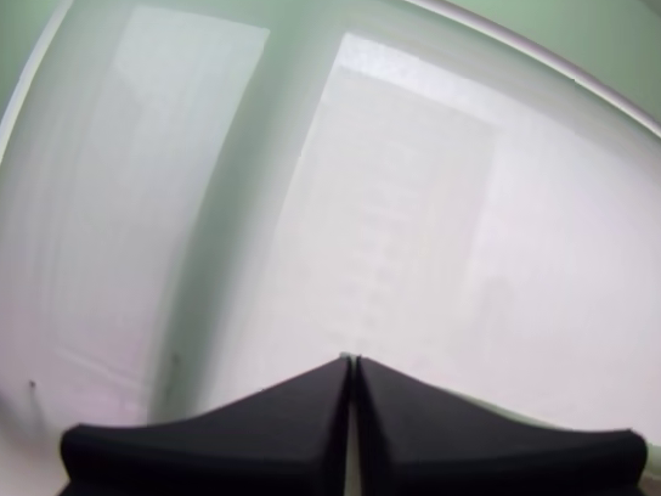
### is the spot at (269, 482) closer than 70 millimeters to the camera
Yes

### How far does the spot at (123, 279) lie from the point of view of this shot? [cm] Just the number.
66

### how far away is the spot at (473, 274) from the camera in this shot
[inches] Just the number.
28

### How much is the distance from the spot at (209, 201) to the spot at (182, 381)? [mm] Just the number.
311

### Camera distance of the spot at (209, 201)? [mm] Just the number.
678

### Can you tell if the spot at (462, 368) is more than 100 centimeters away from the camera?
No

